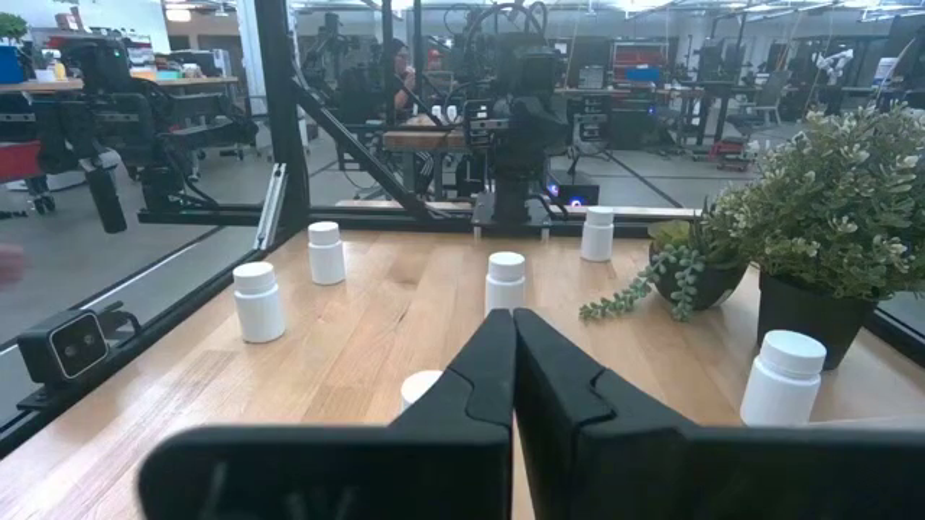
From the wrist camera view, how far is the white bottle at (x=782, y=389) from the fingertips? No need to be exact. Answer: 0.30 m.
Which way must you shift to be aligned with the cap at (x=791, y=354): left or right? Answer: Right.
how far do the fingers have to go forward to get to the cap at (x=791, y=354)
No need to be exact. Answer: 0.18 m.
